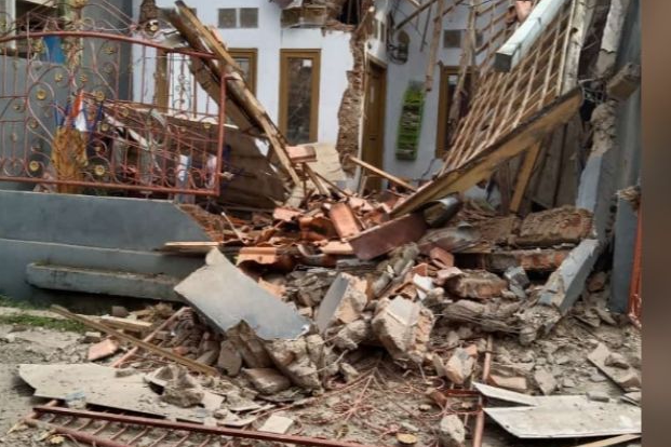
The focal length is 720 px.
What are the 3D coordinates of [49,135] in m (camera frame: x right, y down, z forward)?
(-3.48, -1.07, 8.62)

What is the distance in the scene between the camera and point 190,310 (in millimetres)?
7021

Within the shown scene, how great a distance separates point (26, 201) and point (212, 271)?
2.79 meters

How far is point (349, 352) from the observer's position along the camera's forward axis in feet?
20.3

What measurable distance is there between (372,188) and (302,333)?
29.8ft

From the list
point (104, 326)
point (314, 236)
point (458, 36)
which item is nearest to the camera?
point (104, 326)

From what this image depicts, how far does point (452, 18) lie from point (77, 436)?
13.2 metres

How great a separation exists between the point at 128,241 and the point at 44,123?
8.05 ft

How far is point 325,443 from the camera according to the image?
4792 mm

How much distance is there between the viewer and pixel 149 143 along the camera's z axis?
8.69m

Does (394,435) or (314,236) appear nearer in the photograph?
(394,435)

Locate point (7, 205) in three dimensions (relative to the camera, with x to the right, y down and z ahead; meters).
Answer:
(-3.79, -0.21, 8.17)

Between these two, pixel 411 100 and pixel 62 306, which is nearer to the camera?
pixel 62 306

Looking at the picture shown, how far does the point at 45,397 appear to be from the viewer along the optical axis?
550 centimetres

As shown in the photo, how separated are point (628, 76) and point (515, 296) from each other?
7.98 ft

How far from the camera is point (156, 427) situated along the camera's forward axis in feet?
16.6

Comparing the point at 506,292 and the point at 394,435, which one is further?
the point at 506,292

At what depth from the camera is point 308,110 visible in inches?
567

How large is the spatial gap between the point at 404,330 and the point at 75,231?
4079 mm

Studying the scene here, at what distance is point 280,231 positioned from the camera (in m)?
8.85

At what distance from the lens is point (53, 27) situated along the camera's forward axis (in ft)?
48.4

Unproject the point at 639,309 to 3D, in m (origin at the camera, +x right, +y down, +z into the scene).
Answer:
(2.88, 0.81, 6.89)

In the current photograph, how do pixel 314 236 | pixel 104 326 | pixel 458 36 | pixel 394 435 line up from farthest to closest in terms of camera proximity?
pixel 458 36 > pixel 314 236 > pixel 104 326 > pixel 394 435
